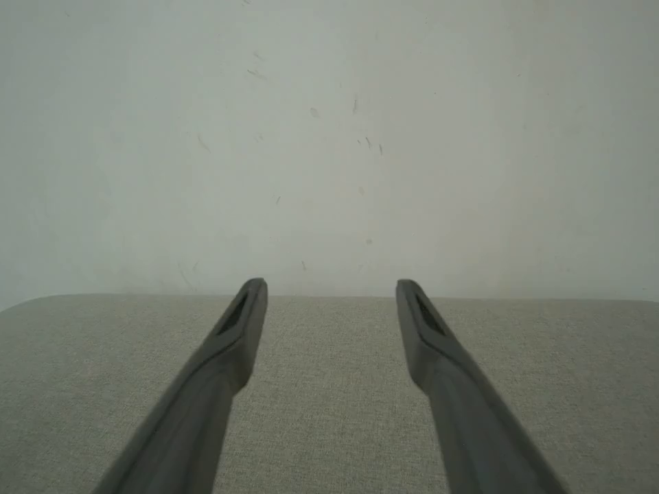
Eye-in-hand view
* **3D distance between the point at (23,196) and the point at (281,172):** 0.59 m.
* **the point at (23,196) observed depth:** 0.71 m.
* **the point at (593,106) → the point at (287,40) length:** 0.43 m.
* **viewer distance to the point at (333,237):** 0.59 m.
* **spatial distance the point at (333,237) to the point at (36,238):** 0.69 m.
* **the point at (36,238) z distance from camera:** 0.75 m.
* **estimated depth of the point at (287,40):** 0.48 m.
